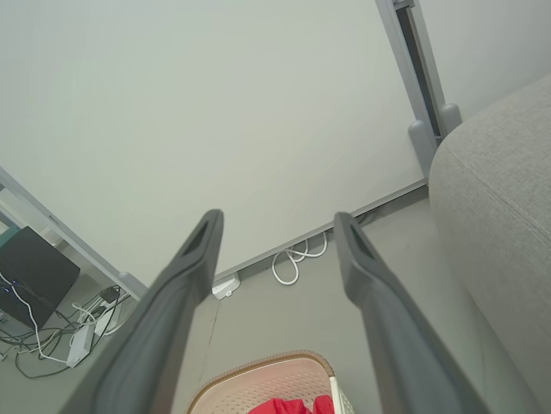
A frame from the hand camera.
**Question:** Give me the range from the camera to the spot at (66, 210). Roughly is fine.
**Answer:** 0.78 m

**Question:** Kindly provide the distance between the spot at (177, 64) and the spot at (31, 242). Roughly is fine.
**Answer:** 1.89 m

**Question:** Between the spot at (183, 117) and the spot at (31, 242), which is nearer the lens?
**Answer:** the spot at (183, 117)

**Question:** Guess how far the spot at (484, 99) is from the lens. Roughly is fine.
**Answer:** 0.62 m

**Question:** Guess how far the spot at (177, 64) is from the lens. Roughly is fine.
**Answer:** 0.58 m

**Question:** the depth at the spot at (103, 16)? Roughly is fine.
**Answer:** 0.53 m

**Question:** For this image, determine the depth of the spot at (272, 61). Roughly is fine.
**Answer:** 0.58 m

